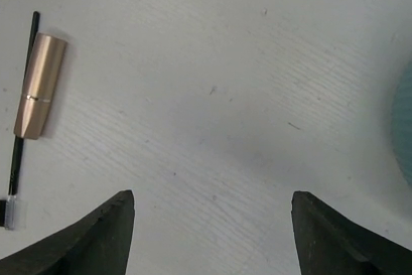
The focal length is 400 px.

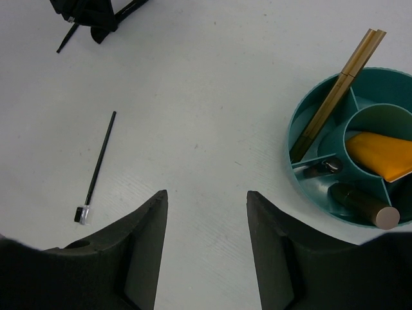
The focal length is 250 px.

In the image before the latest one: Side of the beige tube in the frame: left.
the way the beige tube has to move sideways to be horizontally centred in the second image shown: left.
